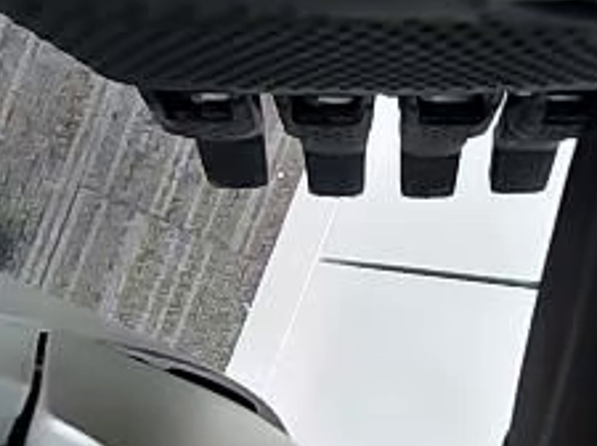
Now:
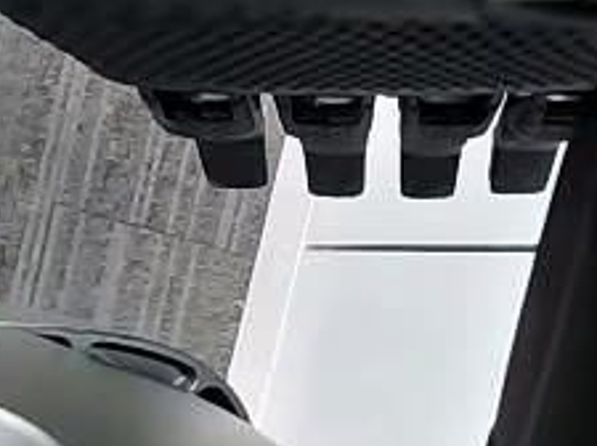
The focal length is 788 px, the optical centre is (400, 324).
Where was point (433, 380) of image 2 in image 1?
[442, 403]
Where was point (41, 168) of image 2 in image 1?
[71, 150]
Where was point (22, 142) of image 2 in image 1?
[57, 121]
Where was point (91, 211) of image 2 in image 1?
[114, 197]
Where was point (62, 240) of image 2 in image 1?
[81, 222]
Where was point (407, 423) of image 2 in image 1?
[410, 441]
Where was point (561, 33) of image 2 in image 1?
on the gripper
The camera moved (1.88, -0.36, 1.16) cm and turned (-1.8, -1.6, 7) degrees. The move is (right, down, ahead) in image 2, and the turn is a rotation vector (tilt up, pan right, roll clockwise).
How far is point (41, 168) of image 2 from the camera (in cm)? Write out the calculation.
In image 1: (71, 150)
Lens distortion: small
Corrected for the turn = (71, 150) rotated by (1.8, 1.6, -7) degrees = (74, 166)
Parallax in x = 74 - 41 = 33 px
Pixels from centre = 74 - 400 = -326 px
Depth = (focal length · move right - pixels from centre · move ahead) / parallax = (788 · 1.88 - (-326) · 1.16) / 33 = (1481.44 - (-378.16)) / 33 = 1859.6 / 33 = 56.4 cm
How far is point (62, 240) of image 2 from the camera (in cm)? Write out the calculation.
In image 1: (81, 222)
Lens distortion: small
Corrected for the turn = (81, 222) rotated by (1.8, 1.6, -7) degrees = (94, 236)
Parallax in x = 94 - 62 = 32 px
Pixels from centre = 94 - 400 = -306 px
Depth = (focal length · move right - pixels from centre · move ahead) / parallax = (788 · 1.88 - (-306) · 1.16) / 32 = (1481.44 - (-354.96)) / 32 = 1836.4 / 32 = 57.4 cm
